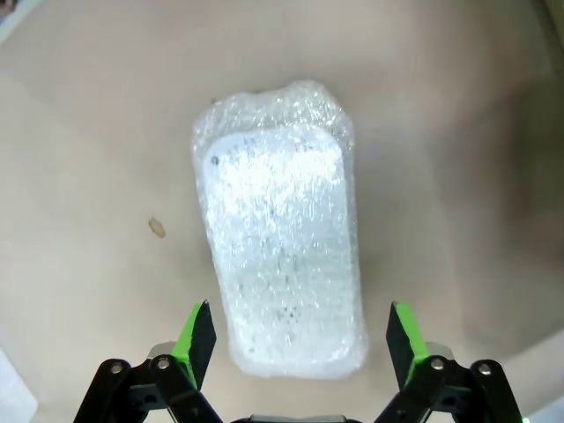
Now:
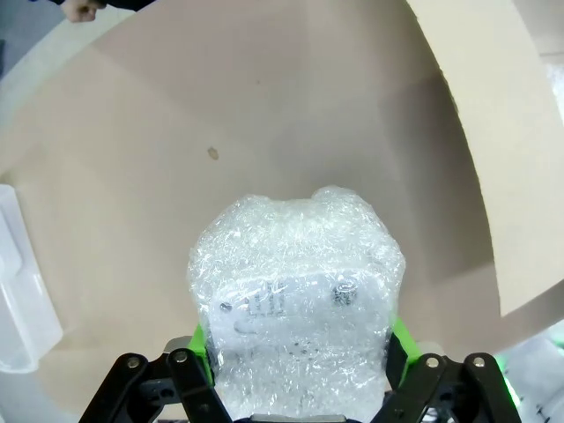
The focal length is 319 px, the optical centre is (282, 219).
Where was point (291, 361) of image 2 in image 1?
moved
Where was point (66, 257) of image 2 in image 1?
[16, 331]
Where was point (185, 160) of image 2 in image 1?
[119, 235]
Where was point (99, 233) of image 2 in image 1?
[40, 313]
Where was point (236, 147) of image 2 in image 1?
[190, 217]
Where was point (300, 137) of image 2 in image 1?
hidden
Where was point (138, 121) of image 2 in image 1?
[49, 173]
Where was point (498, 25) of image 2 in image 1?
out of view
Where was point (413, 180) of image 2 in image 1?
[468, 259]
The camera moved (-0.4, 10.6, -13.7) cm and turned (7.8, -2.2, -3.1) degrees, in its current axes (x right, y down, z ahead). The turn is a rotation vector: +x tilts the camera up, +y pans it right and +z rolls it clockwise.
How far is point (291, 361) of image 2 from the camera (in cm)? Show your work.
Match in image 1: it moved, so can't triangulate
Estimated depth: about 11.1 cm
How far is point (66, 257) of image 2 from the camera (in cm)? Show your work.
Match in image 1: (16, 331)
Lens distortion: too large to triangulate
Estimated depth: about 41.9 cm
